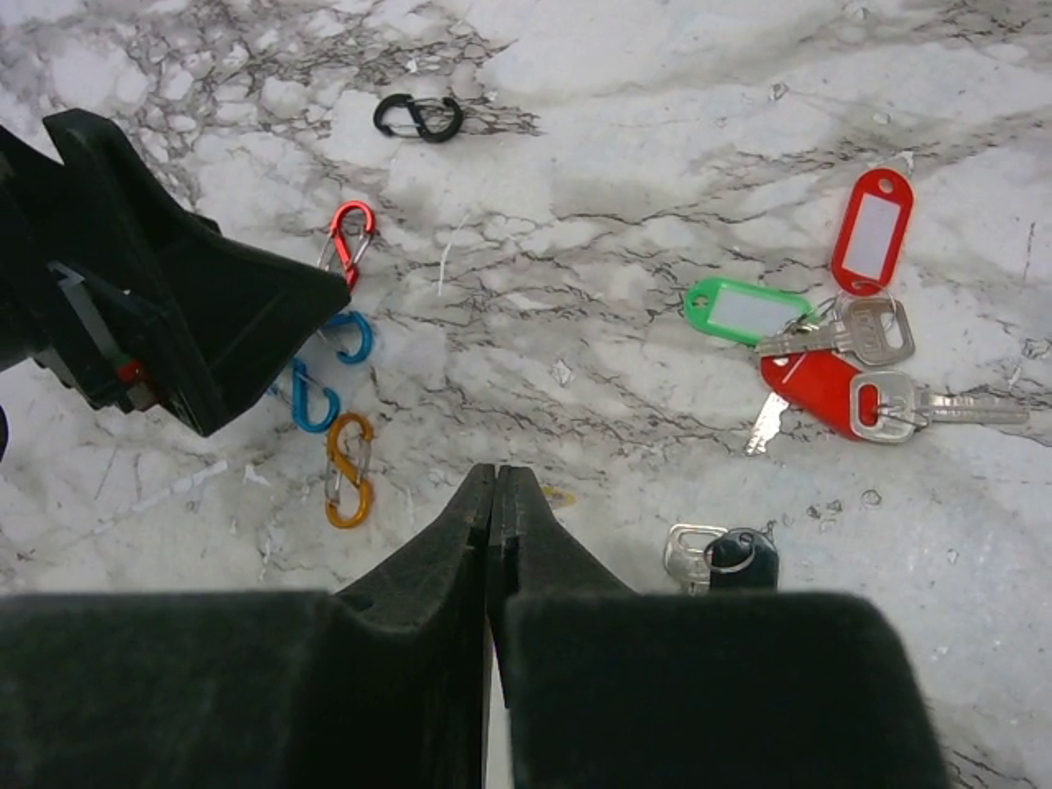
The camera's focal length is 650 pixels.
Is the red tag at (867, 247) more than 1 cm wide?
Answer: yep
The orange S-clip at (337, 467) stays put; if you carried the red tag at (867, 247) there, would you move it right or left across the image?
Answer: left
How should the orange S-clip at (337, 467) be displaced, using the camera's left/right, up/down and forward/back directions, so that it sits where the silver key at (908, 410) is?
Answer: 21.2 cm right, 2.7 cm up, 7.6 cm back
